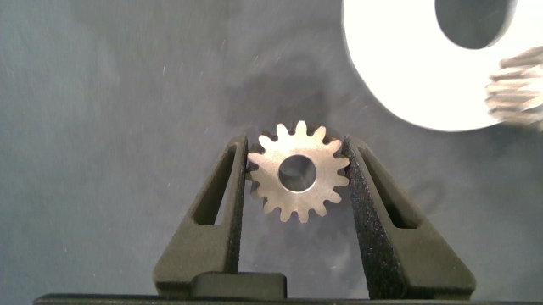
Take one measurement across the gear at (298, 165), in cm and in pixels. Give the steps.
Physical size ~ 3.7 cm
Endpoints: (298, 123), (298, 215)
Apparent size = 215 - 123 = 92 px
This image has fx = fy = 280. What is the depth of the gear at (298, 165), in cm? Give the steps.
Depth = focal length * physical size / apparent size = 280 * 3.7 / 92 = 11.3 cm
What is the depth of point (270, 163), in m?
0.109
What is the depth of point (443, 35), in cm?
15.0
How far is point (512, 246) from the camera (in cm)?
19.1
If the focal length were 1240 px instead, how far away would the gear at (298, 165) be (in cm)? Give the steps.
Depth = focal length * physical size / apparent size = 1240 * 3.7 / 92 = 49.9 cm
